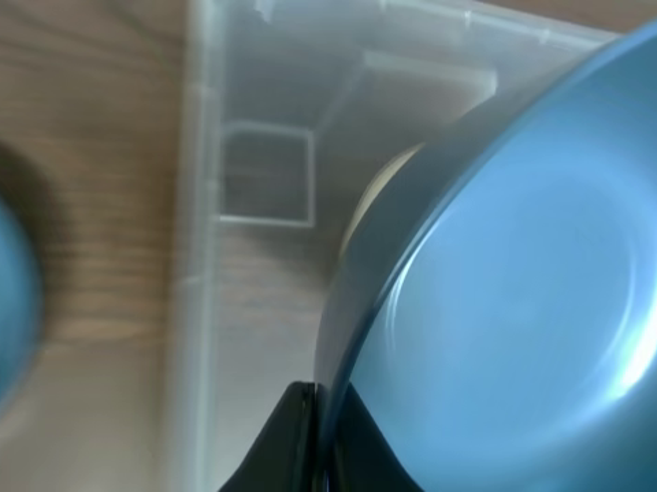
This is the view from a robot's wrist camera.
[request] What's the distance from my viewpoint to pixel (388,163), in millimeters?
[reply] 342 mm.
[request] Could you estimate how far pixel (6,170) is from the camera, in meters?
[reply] 0.258 m.
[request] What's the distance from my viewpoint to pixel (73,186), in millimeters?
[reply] 269 mm.
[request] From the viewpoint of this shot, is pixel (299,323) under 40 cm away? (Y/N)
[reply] Y.
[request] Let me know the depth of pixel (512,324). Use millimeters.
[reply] 140 mm.
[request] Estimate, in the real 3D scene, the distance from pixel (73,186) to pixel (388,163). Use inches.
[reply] 8.6 in.
